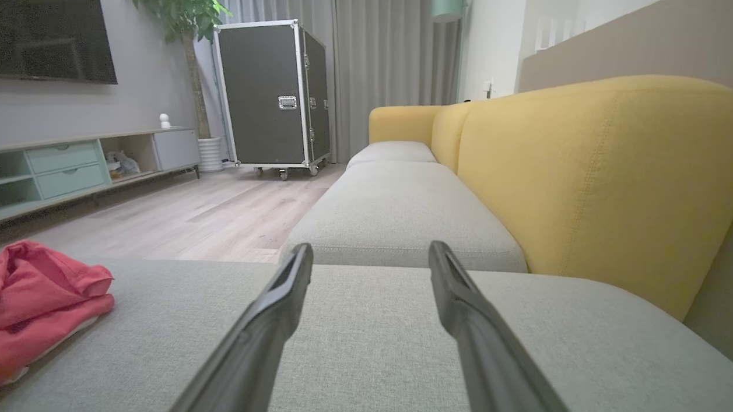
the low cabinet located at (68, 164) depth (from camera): 5.6 ft
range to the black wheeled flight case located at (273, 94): 8.2 ft
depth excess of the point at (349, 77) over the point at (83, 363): 10.4 ft
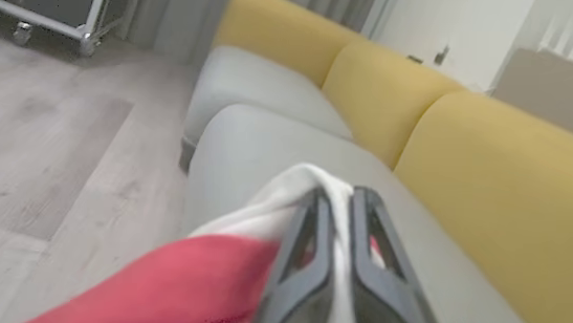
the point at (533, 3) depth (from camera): 5.8 ft
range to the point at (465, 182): 4.2 ft
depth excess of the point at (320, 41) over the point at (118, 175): 3.7 ft
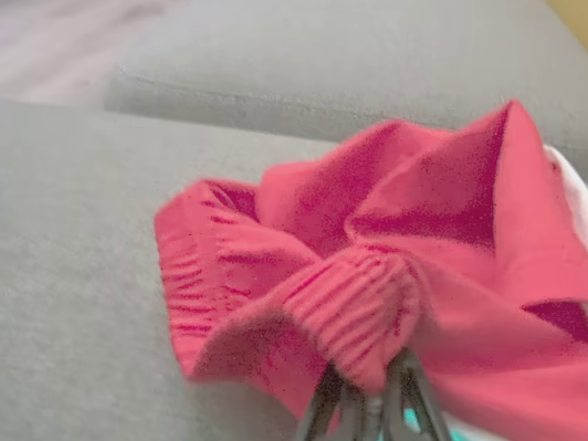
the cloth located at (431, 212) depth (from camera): 0.7 ft
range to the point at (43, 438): 0.5 ft
